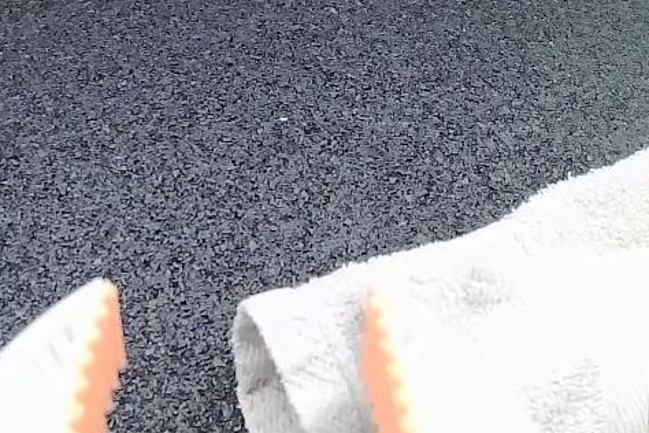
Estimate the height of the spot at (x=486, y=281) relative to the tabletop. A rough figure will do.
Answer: 3cm.
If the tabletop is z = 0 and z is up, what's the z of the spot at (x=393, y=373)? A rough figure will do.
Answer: 9cm.
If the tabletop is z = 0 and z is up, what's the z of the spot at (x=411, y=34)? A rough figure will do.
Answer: 0cm.
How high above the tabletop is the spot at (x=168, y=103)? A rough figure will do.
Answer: 0cm.
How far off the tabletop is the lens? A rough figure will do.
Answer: 20cm.
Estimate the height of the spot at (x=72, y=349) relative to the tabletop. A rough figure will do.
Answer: 9cm.
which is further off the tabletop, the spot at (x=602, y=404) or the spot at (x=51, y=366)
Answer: The spot at (x=51, y=366).
